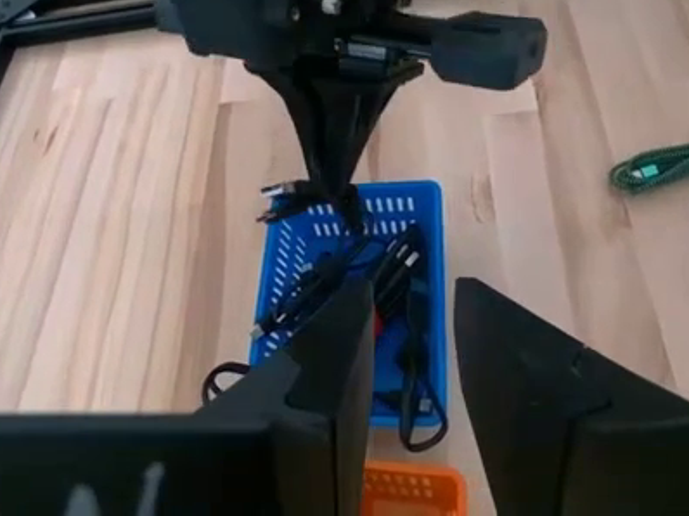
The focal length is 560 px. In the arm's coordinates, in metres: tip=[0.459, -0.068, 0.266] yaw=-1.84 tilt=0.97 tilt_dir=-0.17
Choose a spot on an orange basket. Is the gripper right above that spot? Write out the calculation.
Orange basket: at (409, 490)
Going straight down, the gripper lands at: (453, 486)
Offset right in the image ≈ -0.025 m
Offset up in the image ≈ 0.003 m
Image right, in the arm's axes = (cos(yaw), sin(yaw)) = (cos(-1.84), sin(-1.84)) = (-0.266, -0.964)
Image up, in the arm's axes = (-sin(yaw), cos(yaw)) = (0.964, -0.266)
Move = offset right × image right + offset up × image up = -0.025 × (-0.266, -0.964) + 0.003 × (0.964, -0.266) = (0.010, 0.023) m
New position = tip + move = (0.459, -0.068) + (0.010, 0.023) = (0.469, -0.045) m
Length of the move = √(0.010² + 0.023²) = 0.025 m
Lined up (within 0.02 m)? 0.025 ≥ 0.02, so no
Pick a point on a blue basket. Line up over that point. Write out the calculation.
Blue basket: at (305, 236)
Going straight down, the gripper lands at: (453, 486)
Offset right in the image ≈ -0.093 m
Offset up in the image ≈ 0.175 m
Image right, in the arm's axes = (cos(yaw), sin(yaw)) = (cos(-1.84), sin(-1.84)) = (-0.266, -0.964)
Image up, in the arm's axes = (-sin(yaw), cos(yaw)) = (0.964, -0.266)
Move = offset right × image right + offset up × image up = -0.093 × (-0.266, -0.964) + 0.175 × (0.964, -0.266) = (0.193, 0.043) m
New position = tip + move = (0.459, -0.068) + (0.193, 0.043) = (0.652, -0.025) m
Length of the move = √(0.193² + 0.043²) = 0.198 m
Already lined up (within 0.02 m)? 0.198 ≥ 0.02, so no
